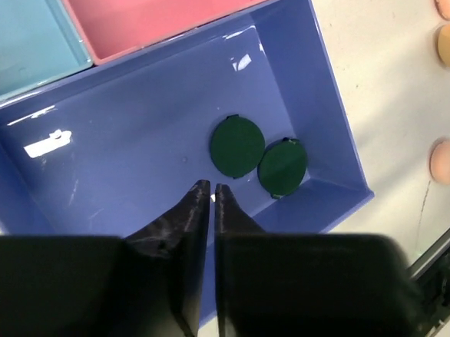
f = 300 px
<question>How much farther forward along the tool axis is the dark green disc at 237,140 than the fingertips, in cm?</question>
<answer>9.2 cm along the approach axis.</answer>
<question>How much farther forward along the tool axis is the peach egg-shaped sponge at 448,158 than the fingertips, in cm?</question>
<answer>16.3 cm along the approach axis.</answer>
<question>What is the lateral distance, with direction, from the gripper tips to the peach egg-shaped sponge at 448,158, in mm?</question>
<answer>296 mm to the right to line up with the peach egg-shaped sponge at 448,158.</answer>
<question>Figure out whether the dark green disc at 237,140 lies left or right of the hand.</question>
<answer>I'm going with right.</answer>
